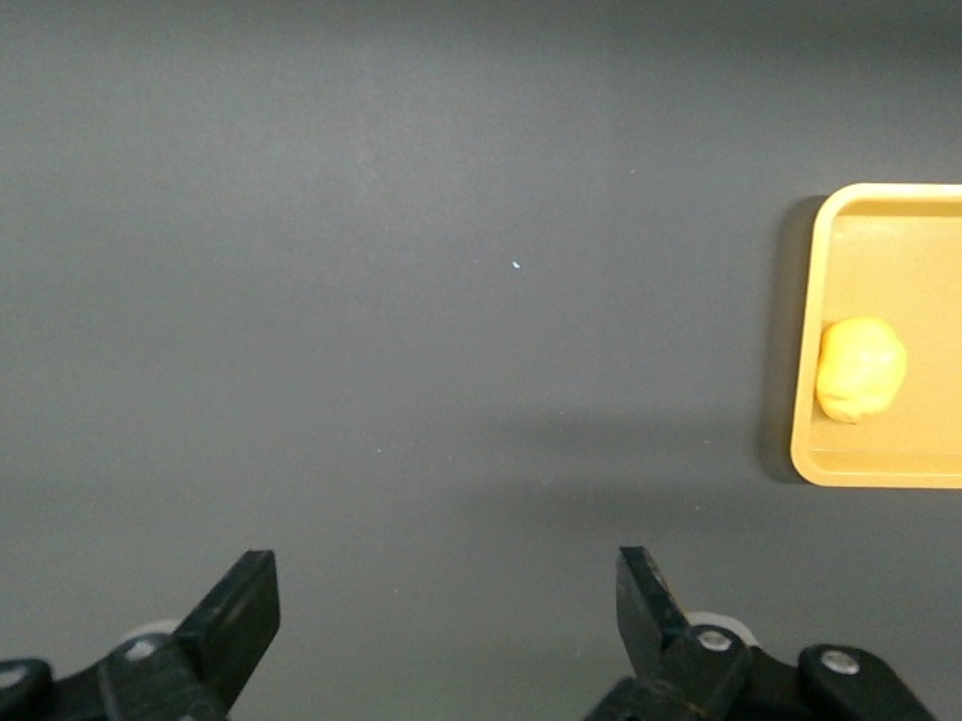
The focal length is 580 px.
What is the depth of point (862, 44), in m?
0.487
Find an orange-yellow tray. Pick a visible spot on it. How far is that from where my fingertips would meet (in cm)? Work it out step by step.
Where the fingertips would meet: at (449, 587), depth ≈ 16.4 cm
Orange-yellow tray: at (887, 241), depth ≈ 51.0 cm
Ahead = object depth - fingertip depth = 51.0 - 16.4 = 34.6 cm
Right of the fingertips ≈ 36.6 cm
Down from the fingertips ≈ -17.4 cm
Total distance = √(ahead² + right² + down²) = √(34.6² + 36.6² + (-17.4)²) = 53.3 cm
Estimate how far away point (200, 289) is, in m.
0.530
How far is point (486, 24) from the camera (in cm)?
48.9
